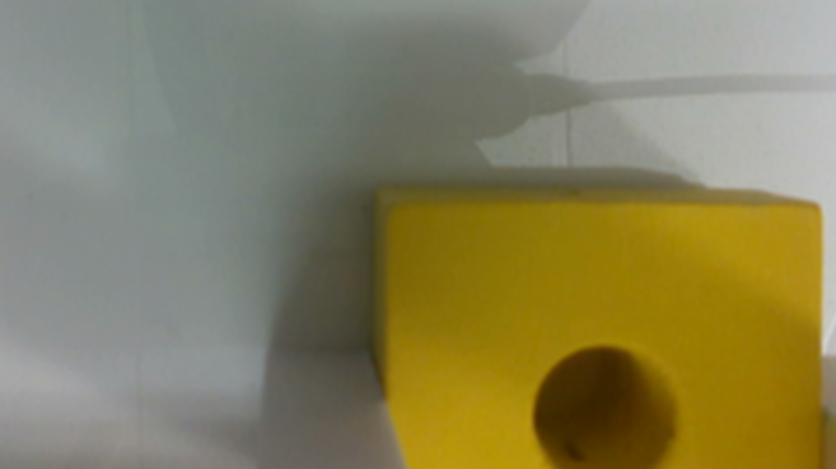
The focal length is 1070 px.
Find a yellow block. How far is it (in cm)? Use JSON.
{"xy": [638, 386], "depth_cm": 13.2}
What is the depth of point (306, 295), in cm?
15.0
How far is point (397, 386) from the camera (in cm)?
12.3
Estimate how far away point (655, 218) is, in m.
0.122
